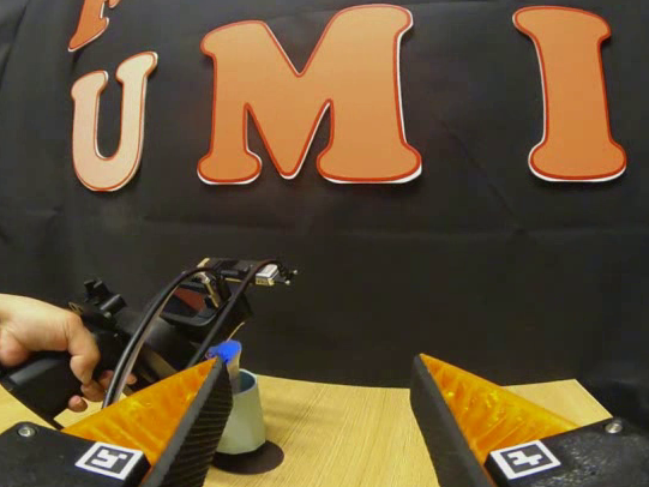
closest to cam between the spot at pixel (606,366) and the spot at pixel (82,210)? the spot at pixel (606,366)
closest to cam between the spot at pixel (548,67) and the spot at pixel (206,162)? the spot at pixel (548,67)
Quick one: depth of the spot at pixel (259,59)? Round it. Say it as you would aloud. fifty-five centimetres
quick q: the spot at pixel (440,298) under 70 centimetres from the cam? yep
